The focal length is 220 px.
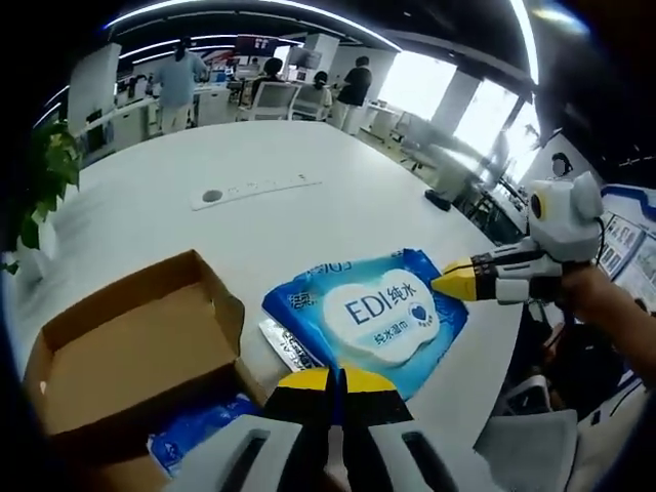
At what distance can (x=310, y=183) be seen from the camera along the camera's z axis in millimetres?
461

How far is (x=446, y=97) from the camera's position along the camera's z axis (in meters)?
2.85

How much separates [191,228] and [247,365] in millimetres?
238

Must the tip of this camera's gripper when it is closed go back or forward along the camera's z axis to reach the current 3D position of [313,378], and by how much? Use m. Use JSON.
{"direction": "back", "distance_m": 0.033}

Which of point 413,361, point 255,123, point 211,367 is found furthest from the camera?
point 255,123

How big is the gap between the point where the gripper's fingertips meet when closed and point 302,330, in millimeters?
23

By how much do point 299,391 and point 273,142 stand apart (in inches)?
27.75

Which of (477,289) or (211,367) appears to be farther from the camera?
(477,289)

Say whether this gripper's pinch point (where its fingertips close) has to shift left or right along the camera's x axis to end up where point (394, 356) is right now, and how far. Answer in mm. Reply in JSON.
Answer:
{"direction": "right", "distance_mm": 40}

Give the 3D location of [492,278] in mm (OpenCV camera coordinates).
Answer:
(132, 9, 151)

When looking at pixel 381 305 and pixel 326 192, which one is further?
pixel 326 192

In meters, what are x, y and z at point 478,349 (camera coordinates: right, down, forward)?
(0.241, 0.140, 0.296)

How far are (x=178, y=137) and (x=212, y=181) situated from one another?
422mm

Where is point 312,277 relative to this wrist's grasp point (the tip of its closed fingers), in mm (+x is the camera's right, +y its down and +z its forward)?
(-15, -44, 23)

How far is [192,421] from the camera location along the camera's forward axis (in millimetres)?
106

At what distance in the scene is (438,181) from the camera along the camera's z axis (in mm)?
1858

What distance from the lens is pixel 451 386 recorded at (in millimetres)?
240

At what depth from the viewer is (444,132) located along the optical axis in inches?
122.72

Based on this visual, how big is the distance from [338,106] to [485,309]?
3.28m

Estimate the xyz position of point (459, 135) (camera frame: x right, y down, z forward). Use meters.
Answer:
(2.309, -2.509, 3.062)

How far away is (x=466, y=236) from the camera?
547 mm

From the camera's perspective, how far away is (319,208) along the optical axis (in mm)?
407

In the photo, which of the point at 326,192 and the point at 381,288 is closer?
the point at 381,288

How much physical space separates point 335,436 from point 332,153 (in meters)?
0.72

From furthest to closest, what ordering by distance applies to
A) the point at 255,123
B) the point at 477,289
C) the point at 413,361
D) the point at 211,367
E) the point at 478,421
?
the point at 255,123 → the point at 478,421 → the point at 477,289 → the point at 413,361 → the point at 211,367

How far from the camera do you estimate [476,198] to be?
78.2 centimetres

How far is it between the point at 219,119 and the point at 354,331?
3.00 meters
